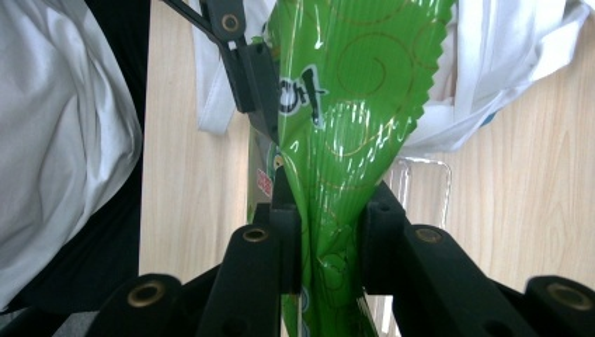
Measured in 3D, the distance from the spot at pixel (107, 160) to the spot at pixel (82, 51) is 12.3 centimeters.
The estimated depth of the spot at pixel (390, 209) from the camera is 7.7 centimeters.
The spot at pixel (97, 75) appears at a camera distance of 34.9 centimeters.
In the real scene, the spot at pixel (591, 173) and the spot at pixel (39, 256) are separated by 60.5 centimeters, point to point.
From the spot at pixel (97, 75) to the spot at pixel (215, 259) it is 25.1 centimeters.
